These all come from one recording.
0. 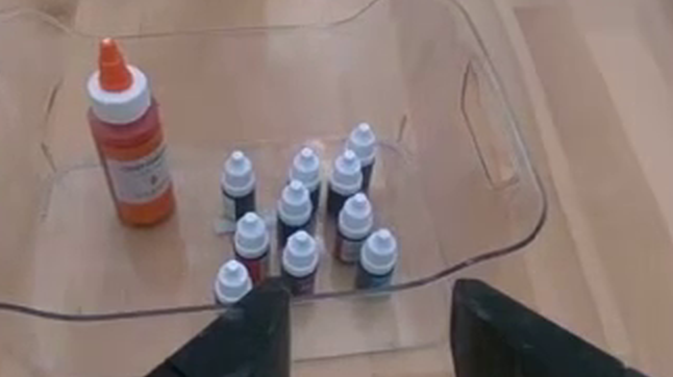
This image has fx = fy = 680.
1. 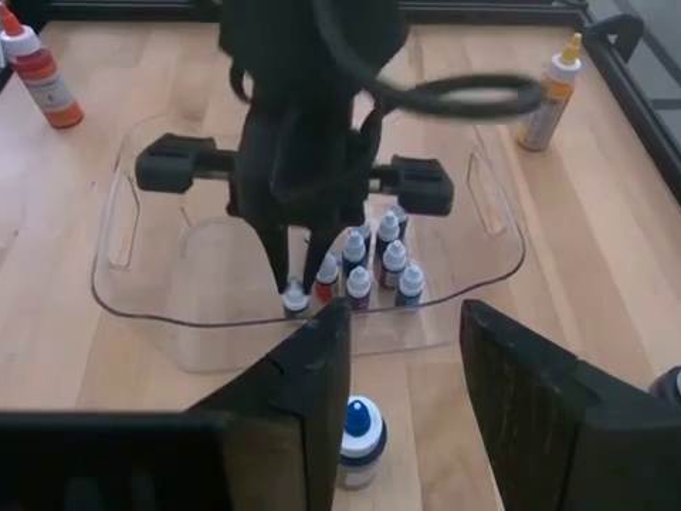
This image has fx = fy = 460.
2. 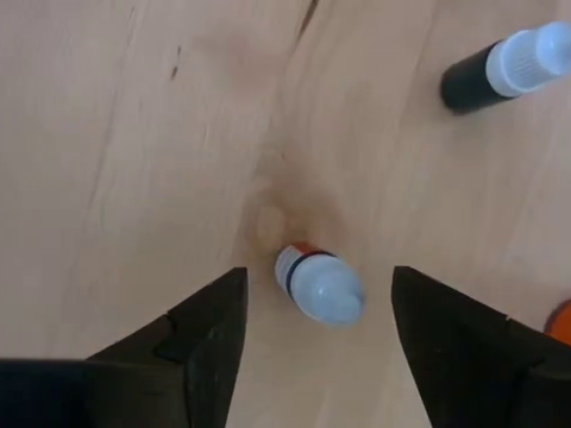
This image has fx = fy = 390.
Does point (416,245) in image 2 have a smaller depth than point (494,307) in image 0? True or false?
False.
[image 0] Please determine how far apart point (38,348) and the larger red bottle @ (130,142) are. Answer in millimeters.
~116 millimeters.
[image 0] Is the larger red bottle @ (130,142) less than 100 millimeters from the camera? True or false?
False.
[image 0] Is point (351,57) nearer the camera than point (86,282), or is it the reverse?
Point (86,282).
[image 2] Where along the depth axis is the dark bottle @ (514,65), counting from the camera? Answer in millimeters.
~111 millimeters.
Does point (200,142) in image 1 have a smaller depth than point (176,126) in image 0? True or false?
True.
